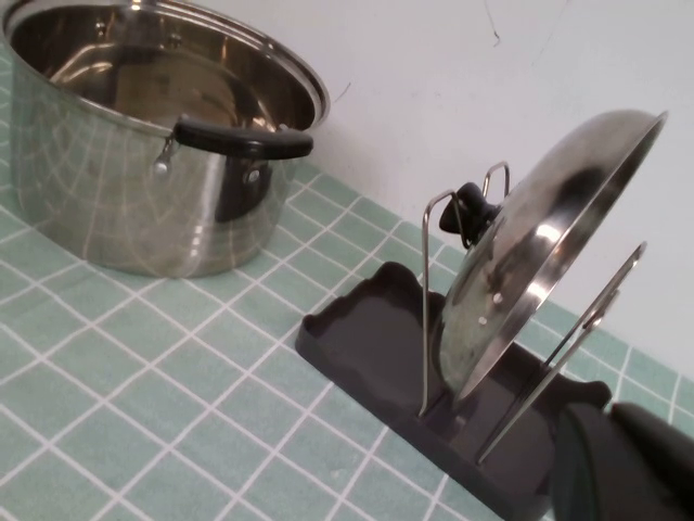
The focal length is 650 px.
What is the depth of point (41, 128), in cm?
40.1
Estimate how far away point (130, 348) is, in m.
0.416
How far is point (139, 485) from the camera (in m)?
0.351
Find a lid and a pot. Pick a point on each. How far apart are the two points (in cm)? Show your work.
Lid: pixel (548, 217), depth ~ 34.1 cm
Pot: pixel (163, 116), depth ~ 58.4 cm
Difference in the image plane ~ 28.7 cm
Depth difference = 58.4 - 34.1 = 24.3 cm
Distance = sqrt(difference in the image plane**2 + depth difference**2) = sqrt(28.7**2 + 24.3**2) = 37.6 cm
